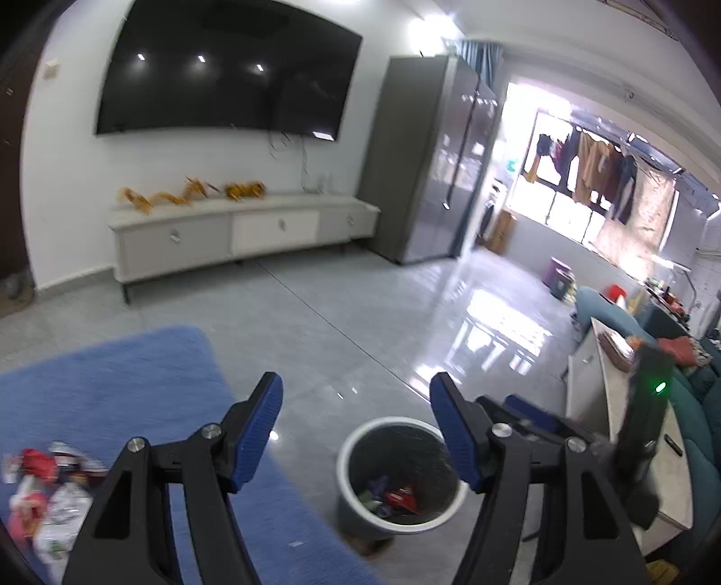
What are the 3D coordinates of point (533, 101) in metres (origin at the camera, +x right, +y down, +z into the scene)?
(2.527, -2.890, 2.540)

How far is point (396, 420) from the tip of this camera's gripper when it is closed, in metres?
0.455

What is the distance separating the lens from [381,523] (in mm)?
329

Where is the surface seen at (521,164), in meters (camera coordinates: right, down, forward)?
(2.358, -1.980, 3.082)

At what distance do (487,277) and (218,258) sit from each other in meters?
2.342

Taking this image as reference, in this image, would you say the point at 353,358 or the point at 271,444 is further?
the point at 353,358

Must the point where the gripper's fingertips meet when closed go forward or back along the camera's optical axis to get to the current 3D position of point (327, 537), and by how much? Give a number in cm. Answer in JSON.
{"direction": "forward", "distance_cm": 6.6}

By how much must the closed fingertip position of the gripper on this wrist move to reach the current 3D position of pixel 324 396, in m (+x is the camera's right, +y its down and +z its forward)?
(-0.114, 0.293, 0.799)

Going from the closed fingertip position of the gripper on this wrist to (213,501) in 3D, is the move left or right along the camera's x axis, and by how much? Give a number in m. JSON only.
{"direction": "left", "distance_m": 0.037}

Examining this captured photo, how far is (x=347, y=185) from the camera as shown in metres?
2.112

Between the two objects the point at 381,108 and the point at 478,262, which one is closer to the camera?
the point at 381,108

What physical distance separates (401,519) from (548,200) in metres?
4.115

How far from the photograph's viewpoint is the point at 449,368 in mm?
1210

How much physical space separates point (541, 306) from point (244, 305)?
100.92 inches

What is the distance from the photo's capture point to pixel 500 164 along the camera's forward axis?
9.734ft

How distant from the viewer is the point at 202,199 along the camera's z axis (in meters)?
1.263

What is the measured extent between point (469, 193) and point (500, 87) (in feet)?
3.981

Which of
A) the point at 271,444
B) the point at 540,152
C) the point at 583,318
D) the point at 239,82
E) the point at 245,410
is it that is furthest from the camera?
the point at 540,152

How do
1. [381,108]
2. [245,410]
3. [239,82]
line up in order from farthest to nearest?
[381,108] > [239,82] > [245,410]

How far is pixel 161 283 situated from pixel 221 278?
1.160 feet

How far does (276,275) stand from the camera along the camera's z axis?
1.575 meters

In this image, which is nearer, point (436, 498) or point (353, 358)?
point (436, 498)

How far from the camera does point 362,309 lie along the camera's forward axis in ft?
4.861

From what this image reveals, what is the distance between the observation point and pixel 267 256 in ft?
5.757

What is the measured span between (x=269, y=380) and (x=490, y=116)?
285.1 cm

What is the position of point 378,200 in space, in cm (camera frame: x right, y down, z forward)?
(17.4, -81.9, 208.8)

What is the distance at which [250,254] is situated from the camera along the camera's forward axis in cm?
147.6
